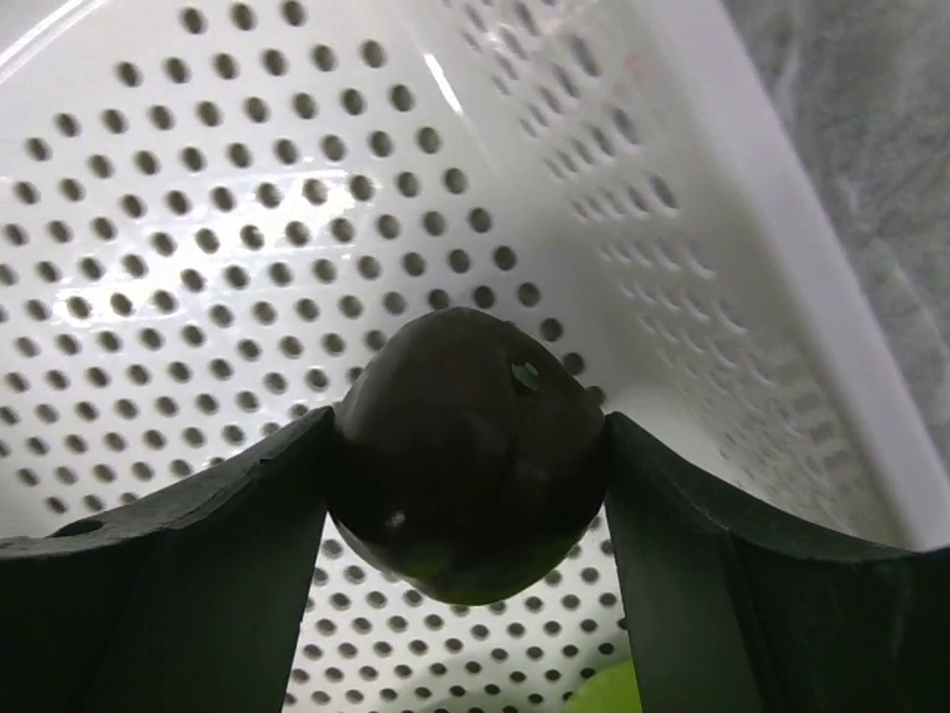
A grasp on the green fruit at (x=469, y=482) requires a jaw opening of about 0.057 meters.
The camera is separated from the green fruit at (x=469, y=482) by 0.111 meters.
